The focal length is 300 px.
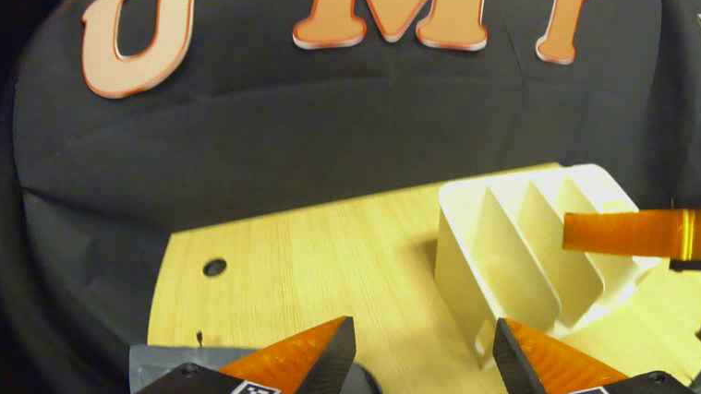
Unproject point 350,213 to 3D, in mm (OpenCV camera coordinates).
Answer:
(-1, 42, 663)

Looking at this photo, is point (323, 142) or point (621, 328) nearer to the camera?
point (621, 328)

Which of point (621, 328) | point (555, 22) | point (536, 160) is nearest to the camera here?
point (621, 328)

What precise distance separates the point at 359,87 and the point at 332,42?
116mm

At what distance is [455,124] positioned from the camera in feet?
2.09

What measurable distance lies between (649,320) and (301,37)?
841 mm

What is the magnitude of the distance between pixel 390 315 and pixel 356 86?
0.47 meters

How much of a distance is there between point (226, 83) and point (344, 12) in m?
0.24

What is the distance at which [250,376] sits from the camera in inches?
3.35

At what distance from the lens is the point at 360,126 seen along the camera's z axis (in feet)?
1.96

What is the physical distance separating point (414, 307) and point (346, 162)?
37.6 centimetres

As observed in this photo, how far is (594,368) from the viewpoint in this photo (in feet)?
0.20

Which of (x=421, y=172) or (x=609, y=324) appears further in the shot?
(x=421, y=172)

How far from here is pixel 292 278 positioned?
515 mm

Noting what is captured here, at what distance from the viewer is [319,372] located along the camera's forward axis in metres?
0.09

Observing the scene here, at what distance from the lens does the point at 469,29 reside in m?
0.47

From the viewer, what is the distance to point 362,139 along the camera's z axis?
2.035 ft

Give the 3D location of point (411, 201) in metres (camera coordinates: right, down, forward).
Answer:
(0.143, 0.012, 0.682)

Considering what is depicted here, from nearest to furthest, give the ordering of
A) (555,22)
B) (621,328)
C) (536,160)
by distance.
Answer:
(621,328) → (555,22) → (536,160)

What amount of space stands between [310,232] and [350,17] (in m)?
0.48

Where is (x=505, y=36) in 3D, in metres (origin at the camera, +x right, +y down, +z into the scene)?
(0.310, -0.412, 0.493)

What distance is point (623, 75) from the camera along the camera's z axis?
1.554ft

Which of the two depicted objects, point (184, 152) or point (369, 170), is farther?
point (369, 170)
